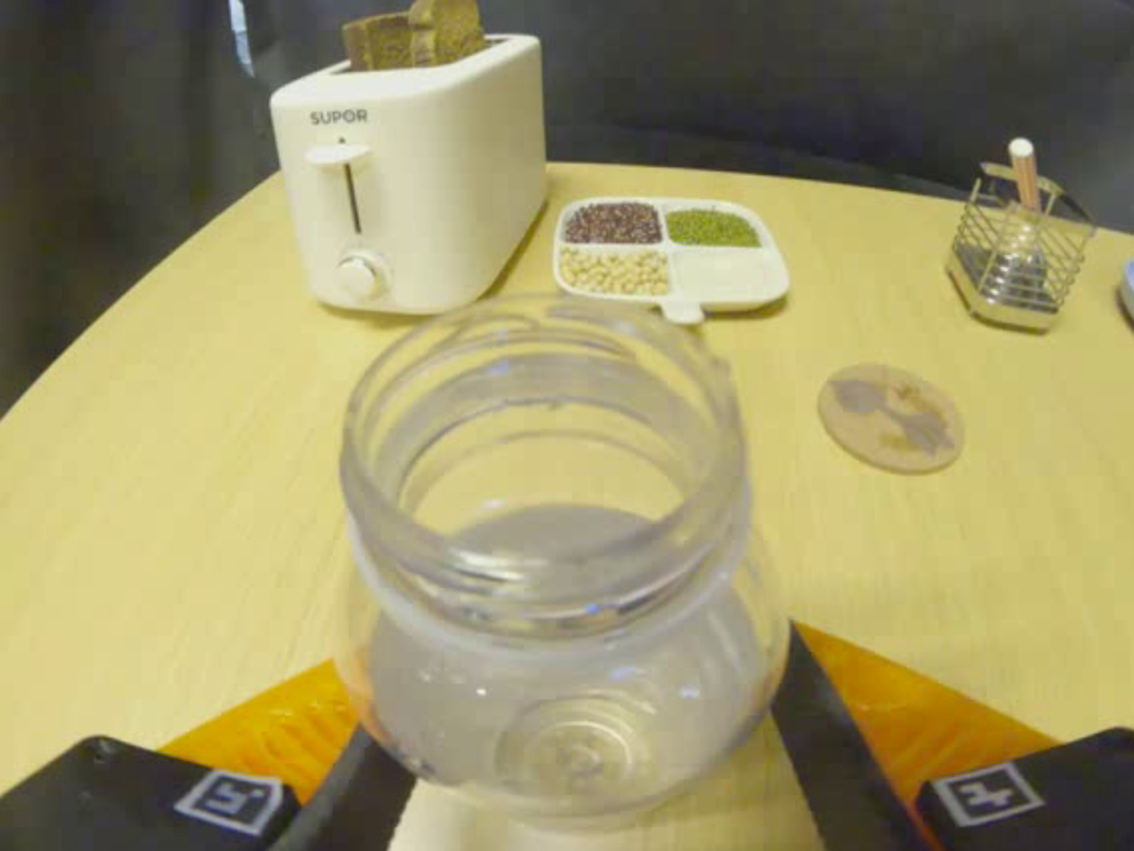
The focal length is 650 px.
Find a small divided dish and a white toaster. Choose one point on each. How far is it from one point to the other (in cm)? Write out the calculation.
Small divided dish: at (724, 278), depth ≈ 39.8 cm
White toaster: at (405, 142), depth ≈ 28.6 cm
Difference across the image ≈ 17.9 cm
Depth difference = 39.8 − 28.6 = 11.2 cm
Straight-line distance = √(difference across the image² + depth difference²) = √(17.9² + 11.2²) = 21.1 cm
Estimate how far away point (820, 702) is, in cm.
11.1
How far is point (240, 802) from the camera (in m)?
0.06
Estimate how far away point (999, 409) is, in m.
0.33
